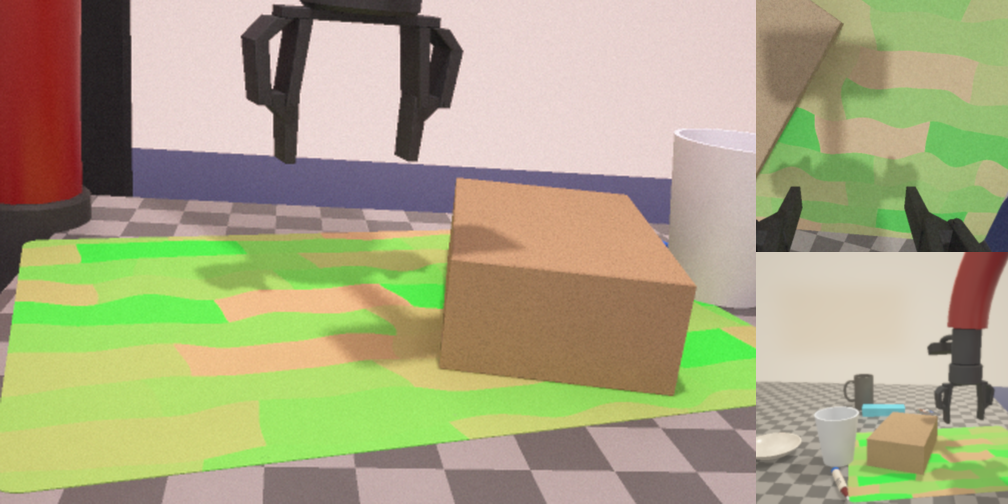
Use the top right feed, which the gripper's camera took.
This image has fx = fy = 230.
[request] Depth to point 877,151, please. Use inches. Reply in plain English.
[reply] Measured from the camera, point 877,151 is 10 inches away.
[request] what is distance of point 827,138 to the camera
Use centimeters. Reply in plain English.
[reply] Measured from the camera, point 827,138 is 23 centimeters away.
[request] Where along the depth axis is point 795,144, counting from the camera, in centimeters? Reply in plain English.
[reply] Measured from the camera, point 795,144 is 23 centimeters away.
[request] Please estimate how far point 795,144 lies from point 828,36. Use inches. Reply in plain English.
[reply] Measured in 3D, the distance from point 795,144 to point 828,36 is 5 inches.
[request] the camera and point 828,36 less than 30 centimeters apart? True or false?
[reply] True.
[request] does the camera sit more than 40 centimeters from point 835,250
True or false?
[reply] False.
